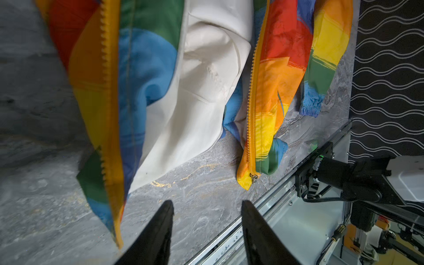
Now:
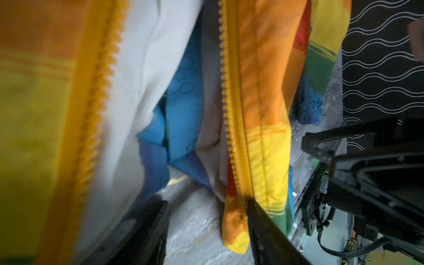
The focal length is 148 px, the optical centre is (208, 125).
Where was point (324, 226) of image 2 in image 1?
[314, 198]
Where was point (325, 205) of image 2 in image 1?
[316, 180]
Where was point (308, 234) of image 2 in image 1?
[298, 195]
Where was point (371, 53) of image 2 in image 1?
[381, 62]
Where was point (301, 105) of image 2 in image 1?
[302, 101]
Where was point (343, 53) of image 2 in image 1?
[357, 60]
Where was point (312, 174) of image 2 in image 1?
[308, 155]
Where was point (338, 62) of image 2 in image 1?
[349, 68]
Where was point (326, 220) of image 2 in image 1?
[318, 194]
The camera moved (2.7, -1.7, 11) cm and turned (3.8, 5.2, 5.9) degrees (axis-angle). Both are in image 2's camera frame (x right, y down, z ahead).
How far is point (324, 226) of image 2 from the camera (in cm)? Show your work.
In image 1: (314, 198)
Lens distortion: small, but non-square pixels can throw off triangulation
Depth: about 33.1 cm
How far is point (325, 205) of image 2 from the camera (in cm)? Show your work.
In image 1: (316, 180)
Lens distortion: small, but non-square pixels can throw off triangulation
Depth: about 29.8 cm
